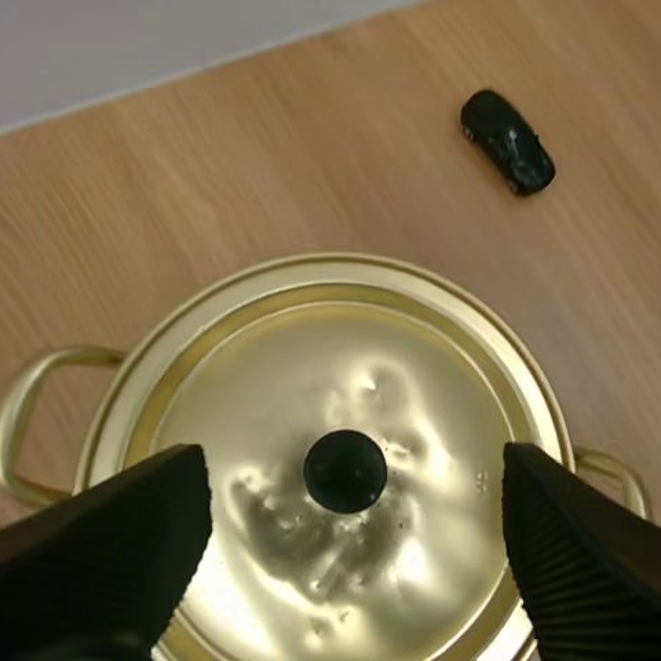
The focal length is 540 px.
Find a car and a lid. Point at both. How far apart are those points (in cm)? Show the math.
Car: pixel (492, 124), depth ≈ 30.7 cm
Lid: pixel (351, 393), depth ≈ 19.7 cm
Offset in the image plane ≈ 15.7 cm
Depth offset = 30.7 − 19.7 = 11.0 cm
Straight-line distance = √(offset in the image plane² + depth offset²) = √(15.7² + 11.0²) = 19.2 cm
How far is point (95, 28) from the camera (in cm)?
25.0
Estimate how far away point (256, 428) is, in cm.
18.7
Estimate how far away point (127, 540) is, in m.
0.089
